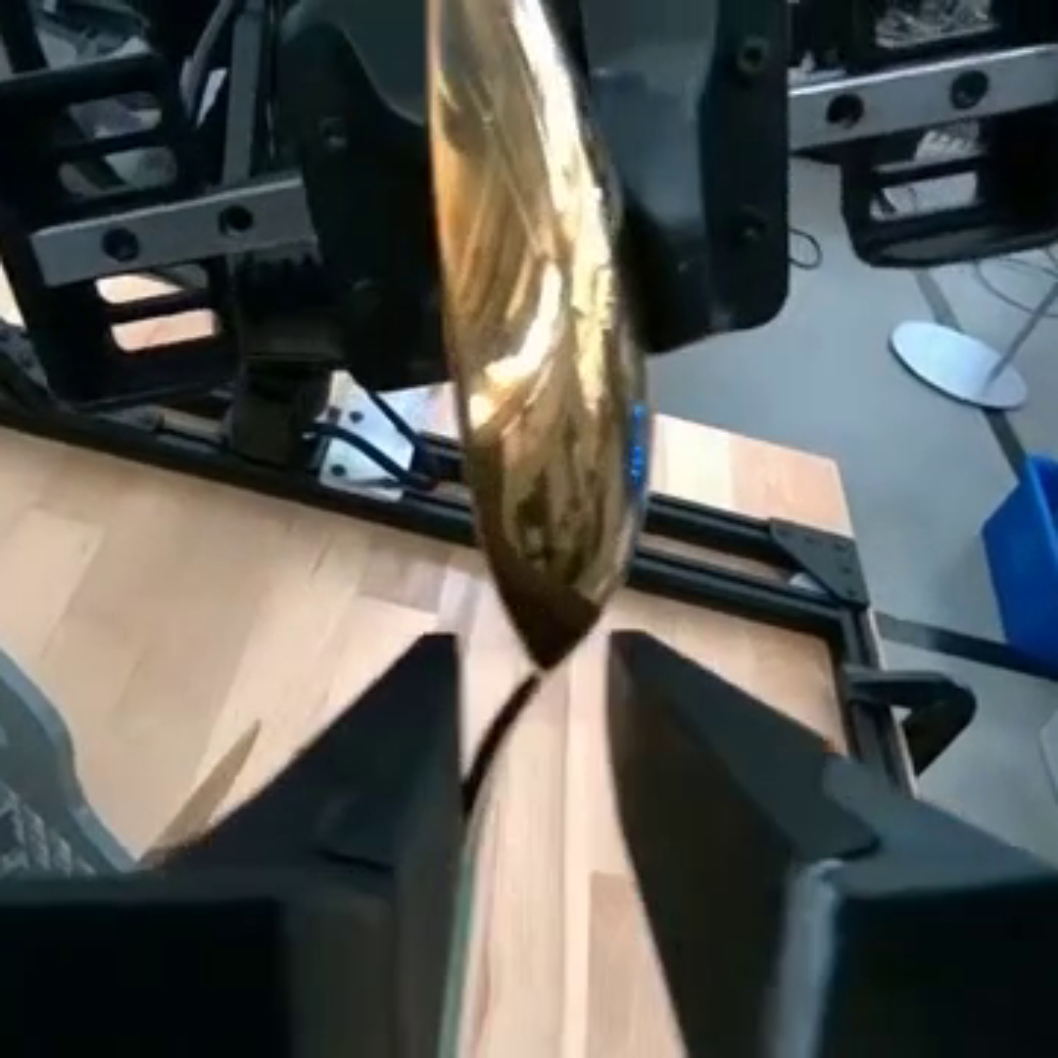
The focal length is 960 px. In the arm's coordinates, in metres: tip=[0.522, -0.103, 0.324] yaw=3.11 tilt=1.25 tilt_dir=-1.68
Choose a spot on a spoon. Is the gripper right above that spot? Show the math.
Spoon: pixel (533, 383)
Spot straight below the gripper: (535, 686)
Error right in the picture ≈ -0.010 m
Error up in the picture ≈ 0.006 m
Picture right, in the arm's axes = (cos(yaw), sin(yaw)) = (cos(3.11), sin(3.11)) = (-1.000, 0.032)
Picture up, in the arm's axes = (-sin(yaw), cos(yaw)) = (-0.032, -1.000)
Move = error right × picture right + error up × picture up = -0.010 × (-1.000, 0.032) + 0.006 × (-0.032, -1.000) = (0.010, -0.006) m
New position = tip + move = (0.522, -0.103) + (0.010, -0.006) = (0.532, -0.109) m
Distance to move = √(0.010² + (-0.006)²) = 0.012 m
Lined up (within 0.02 m)? 0.012 < 0.02, so yes
